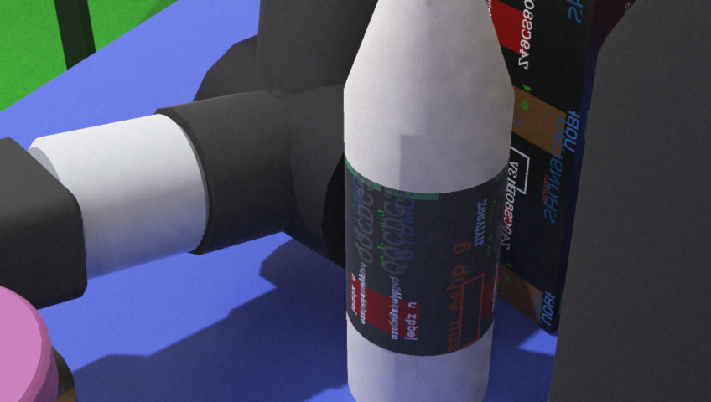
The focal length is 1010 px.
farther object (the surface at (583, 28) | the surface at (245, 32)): the surface at (245, 32)
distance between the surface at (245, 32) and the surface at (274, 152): 33.4 centimetres
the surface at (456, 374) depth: 39.5 centimetres
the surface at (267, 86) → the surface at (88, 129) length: 7.9 centimetres
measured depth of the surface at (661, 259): 14.5 centimetres
